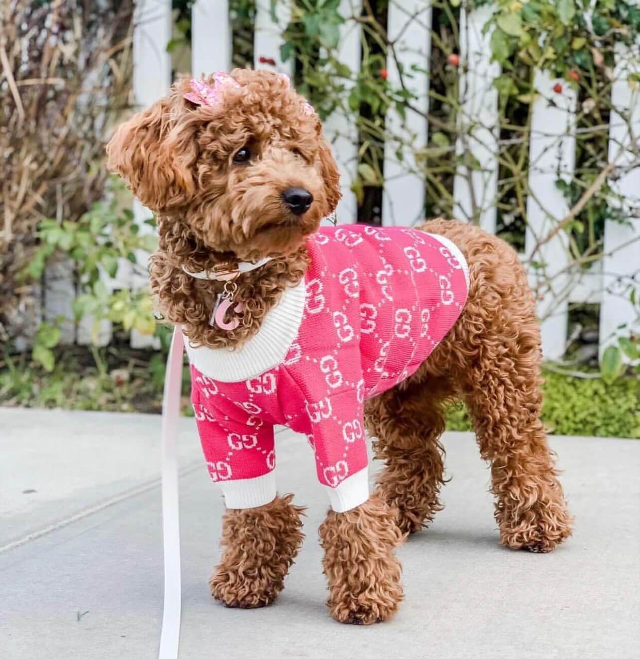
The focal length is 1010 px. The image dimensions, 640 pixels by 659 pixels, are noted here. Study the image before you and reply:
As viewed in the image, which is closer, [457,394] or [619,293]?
[457,394]

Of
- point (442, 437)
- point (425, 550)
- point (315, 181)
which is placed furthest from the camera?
point (442, 437)

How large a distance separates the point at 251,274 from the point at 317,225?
0.81 ft

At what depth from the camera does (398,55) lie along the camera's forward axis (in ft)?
15.4

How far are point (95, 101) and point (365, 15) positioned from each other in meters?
1.39

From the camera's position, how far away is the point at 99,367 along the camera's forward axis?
16.3 feet

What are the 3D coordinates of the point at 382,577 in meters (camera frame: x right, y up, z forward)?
(0.15, -0.58, 2.37)

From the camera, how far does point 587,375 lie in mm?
4566

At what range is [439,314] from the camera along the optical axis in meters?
2.69

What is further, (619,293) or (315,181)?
(619,293)

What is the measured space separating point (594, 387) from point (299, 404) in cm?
256

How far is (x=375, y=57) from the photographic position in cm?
462

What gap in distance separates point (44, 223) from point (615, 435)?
8.85 feet

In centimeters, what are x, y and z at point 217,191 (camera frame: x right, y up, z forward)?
(-22, 29, 214)

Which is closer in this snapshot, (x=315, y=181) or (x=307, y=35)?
(x=315, y=181)

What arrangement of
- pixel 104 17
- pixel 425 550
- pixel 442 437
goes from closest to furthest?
pixel 425 550
pixel 442 437
pixel 104 17

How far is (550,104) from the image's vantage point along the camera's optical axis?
4.38 m

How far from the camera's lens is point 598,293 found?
182 inches

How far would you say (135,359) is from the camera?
17.0 ft

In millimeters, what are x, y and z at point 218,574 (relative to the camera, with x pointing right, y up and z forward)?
(-254, -613, 2531)

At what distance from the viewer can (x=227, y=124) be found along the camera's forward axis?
83.8 inches

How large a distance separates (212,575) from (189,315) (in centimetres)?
75

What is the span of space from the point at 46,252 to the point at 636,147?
2674 mm
